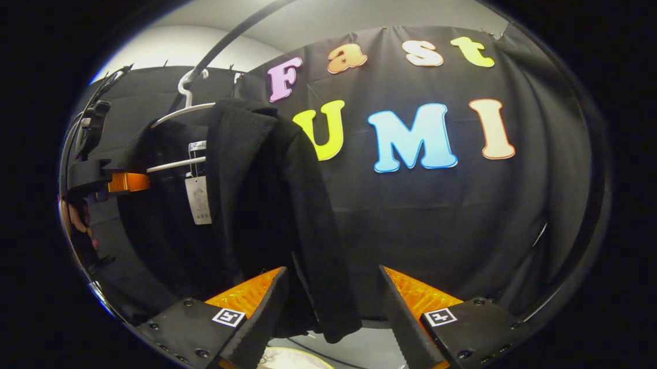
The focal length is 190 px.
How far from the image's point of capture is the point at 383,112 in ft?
2.468

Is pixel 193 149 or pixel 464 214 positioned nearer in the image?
pixel 193 149

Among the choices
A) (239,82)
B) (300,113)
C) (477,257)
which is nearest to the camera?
(477,257)

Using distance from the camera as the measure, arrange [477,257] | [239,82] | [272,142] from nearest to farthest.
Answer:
[272,142] → [477,257] → [239,82]

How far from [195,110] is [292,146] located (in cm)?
18.3

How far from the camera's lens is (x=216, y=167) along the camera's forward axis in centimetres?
21.9

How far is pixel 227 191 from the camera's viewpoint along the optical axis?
0.204 m

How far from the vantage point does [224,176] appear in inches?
8.10

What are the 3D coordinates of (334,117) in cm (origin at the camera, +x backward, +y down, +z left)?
(-84.0, -36.7, -2.7)

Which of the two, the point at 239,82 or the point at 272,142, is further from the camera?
the point at 239,82

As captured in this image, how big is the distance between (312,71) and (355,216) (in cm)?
94.3

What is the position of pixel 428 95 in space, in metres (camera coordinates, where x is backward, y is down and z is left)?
(-0.655, -0.457, -0.438)

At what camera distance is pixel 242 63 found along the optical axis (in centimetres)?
129.7

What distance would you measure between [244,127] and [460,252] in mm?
963

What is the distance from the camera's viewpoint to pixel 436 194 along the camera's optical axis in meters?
0.691

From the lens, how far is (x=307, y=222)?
0.827 ft

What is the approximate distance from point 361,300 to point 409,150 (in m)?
0.966

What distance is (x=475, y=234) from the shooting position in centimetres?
62.3

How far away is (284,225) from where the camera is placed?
26.0 centimetres

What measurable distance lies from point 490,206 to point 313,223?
80.2cm

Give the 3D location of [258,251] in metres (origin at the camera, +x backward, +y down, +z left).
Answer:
(-0.237, 0.107, 0.101)

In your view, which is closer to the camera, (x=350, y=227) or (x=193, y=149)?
(x=193, y=149)

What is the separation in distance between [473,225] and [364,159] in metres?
0.614
